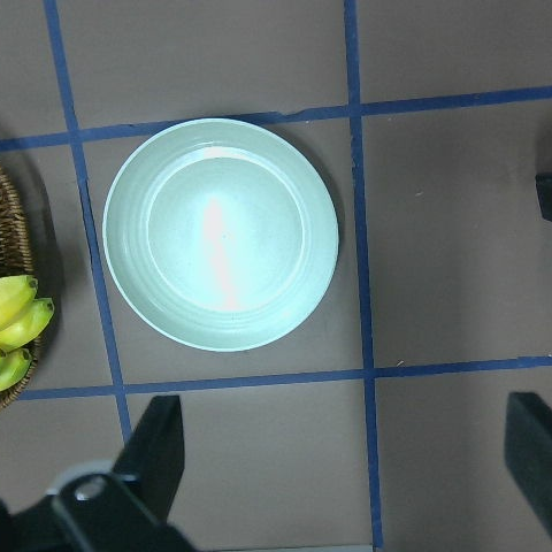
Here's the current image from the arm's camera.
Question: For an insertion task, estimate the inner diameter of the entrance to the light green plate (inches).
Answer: 7.3 inches

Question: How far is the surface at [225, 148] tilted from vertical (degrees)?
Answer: 69°

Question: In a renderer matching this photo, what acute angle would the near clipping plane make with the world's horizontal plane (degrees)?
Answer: 15°

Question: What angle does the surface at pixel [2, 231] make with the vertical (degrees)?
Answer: 62°

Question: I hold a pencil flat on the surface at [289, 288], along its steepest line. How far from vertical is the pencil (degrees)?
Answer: 71°

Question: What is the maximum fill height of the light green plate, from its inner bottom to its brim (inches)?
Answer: 0.7 inches

